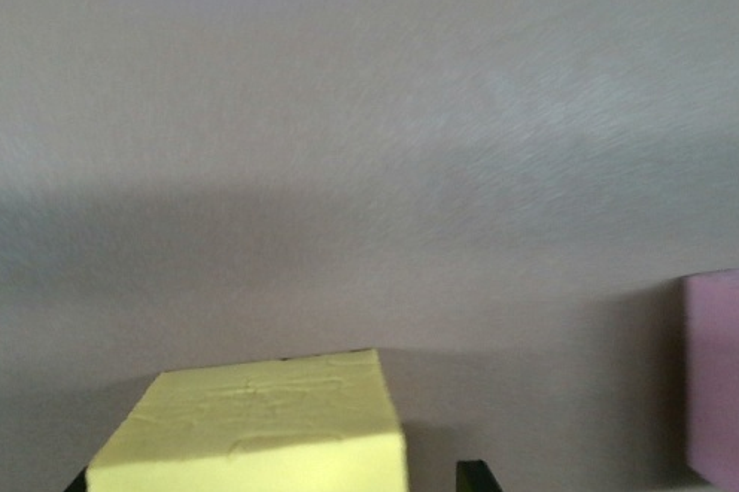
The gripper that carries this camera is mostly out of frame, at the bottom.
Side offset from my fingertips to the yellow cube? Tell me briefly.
For the yellow cube: 0.003 metres to the left.
